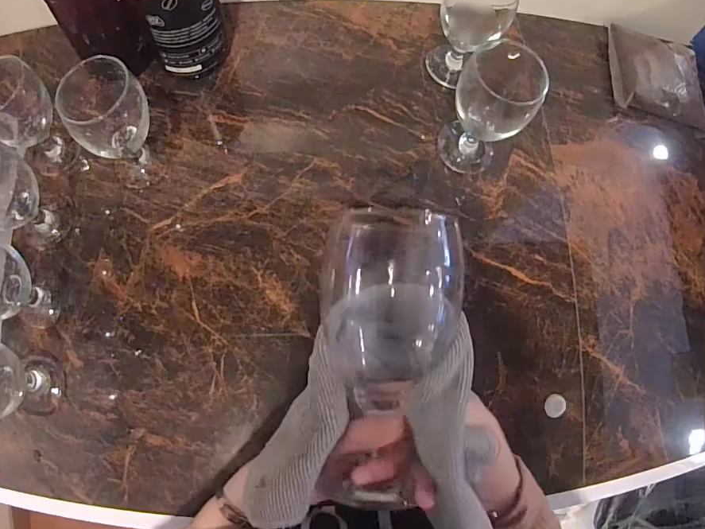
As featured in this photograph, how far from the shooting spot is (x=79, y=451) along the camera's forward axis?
41.6 centimetres

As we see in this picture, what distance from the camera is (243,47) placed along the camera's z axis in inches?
21.17

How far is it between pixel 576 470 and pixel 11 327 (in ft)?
2.061

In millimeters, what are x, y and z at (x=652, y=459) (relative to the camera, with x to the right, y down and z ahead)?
(353, 230, 463)

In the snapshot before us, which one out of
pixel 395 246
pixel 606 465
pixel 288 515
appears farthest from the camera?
pixel 606 465

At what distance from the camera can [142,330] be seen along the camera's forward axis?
45.2 centimetres

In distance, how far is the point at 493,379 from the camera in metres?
0.474

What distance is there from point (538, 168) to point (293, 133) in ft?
0.923

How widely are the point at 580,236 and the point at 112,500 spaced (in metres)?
0.573

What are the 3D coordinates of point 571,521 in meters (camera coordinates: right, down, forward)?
(0.371, 0.428, 0.679)

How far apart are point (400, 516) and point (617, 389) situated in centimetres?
30.1

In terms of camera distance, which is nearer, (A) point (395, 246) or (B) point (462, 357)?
(B) point (462, 357)

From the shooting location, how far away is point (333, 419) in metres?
0.250

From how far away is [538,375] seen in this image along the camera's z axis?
478 mm

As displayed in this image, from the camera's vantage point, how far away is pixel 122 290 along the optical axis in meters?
0.460

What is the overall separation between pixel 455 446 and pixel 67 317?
408 mm

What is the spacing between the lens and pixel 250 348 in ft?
1.509

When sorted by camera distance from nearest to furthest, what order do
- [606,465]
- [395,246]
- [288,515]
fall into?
1. [288,515]
2. [395,246]
3. [606,465]

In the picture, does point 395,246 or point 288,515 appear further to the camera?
point 395,246

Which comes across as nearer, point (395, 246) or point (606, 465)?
point (395, 246)

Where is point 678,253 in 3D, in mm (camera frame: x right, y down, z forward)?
(414, -8, 524)

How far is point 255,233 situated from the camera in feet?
1.591

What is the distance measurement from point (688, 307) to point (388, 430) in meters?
0.483
